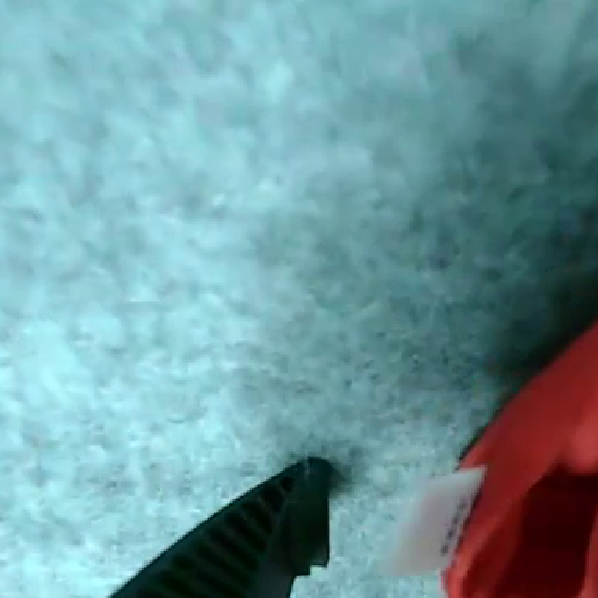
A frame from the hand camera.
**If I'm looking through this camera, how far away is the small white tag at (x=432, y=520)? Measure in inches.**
5.4 in

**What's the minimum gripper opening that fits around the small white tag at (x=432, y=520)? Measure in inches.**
0.4 in

